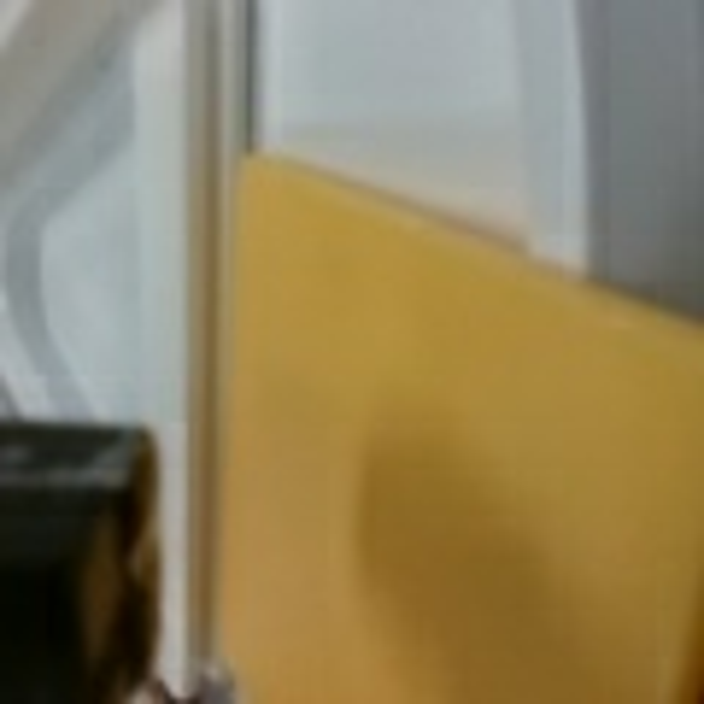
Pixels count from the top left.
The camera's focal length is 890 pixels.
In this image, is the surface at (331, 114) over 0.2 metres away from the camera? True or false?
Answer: false
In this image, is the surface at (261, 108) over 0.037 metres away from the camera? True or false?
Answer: true
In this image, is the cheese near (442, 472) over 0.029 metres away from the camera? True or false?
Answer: true
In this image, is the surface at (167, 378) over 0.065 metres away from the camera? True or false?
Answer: true
